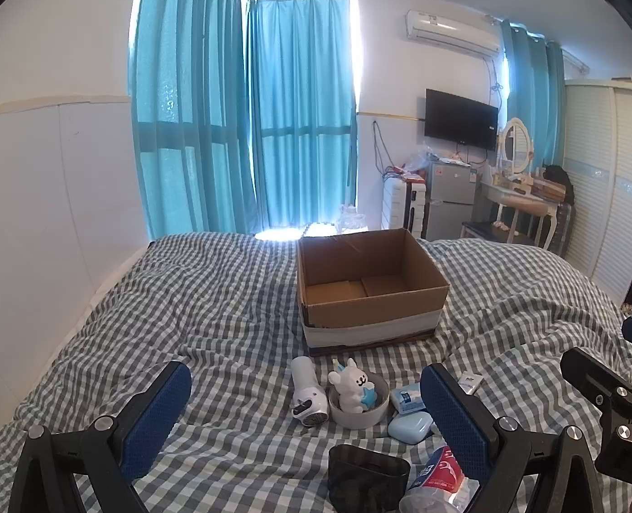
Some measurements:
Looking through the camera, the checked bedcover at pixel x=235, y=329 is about 448 mm away.
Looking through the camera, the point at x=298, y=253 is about 471 mm away.
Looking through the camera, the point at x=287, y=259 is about 663 mm away.
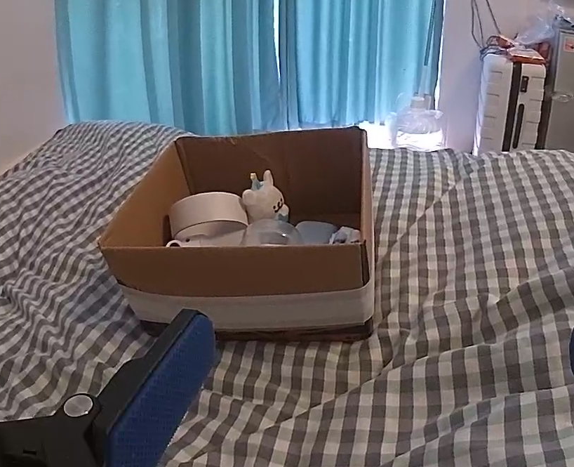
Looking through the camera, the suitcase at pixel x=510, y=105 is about 1684 mm away.
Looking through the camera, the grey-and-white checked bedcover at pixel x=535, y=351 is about 240 mm away.
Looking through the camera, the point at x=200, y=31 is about 1576 mm away.
